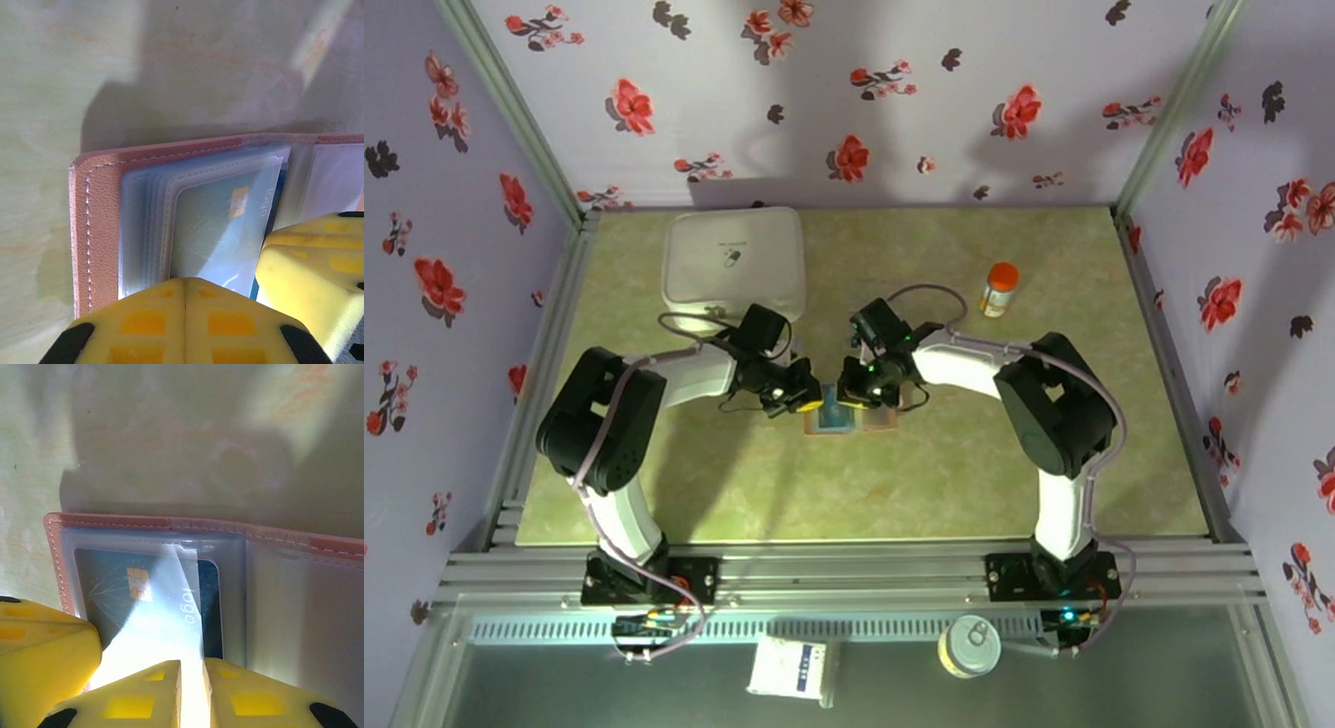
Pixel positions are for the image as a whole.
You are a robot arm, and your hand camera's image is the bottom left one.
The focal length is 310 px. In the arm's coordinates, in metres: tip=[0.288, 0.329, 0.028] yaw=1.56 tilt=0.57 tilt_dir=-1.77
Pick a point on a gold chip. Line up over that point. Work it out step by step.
Gold chip: pixel (139, 584)
Going straight down, the gripper lands at: (199, 666)
Gap right in the image ≈ -0.019 m
Gap up in the image ≈ 0.026 m
Image right, in the arm's axes = (cos(yaw), sin(yaw)) = (cos(1.56), sin(1.56)) = (0.011, 1.000)
Image up, in the arm's axes = (-sin(yaw), cos(yaw)) = (-1.000, 0.011)
Move = gap right · image right + gap up · image up = -0.019 · (0.011, 1.000) + 0.026 · (-1.000, 0.011) = (-0.026, -0.019) m
Target = tip + move = (0.288, 0.329) + (-0.026, -0.019) = (0.262, 0.310) m
Length of the move = √((-0.026)² + (-0.019)²) = 0.032 m
Lined up before moving (within 0.02 m)? 0.032 ≥ 0.02, so no
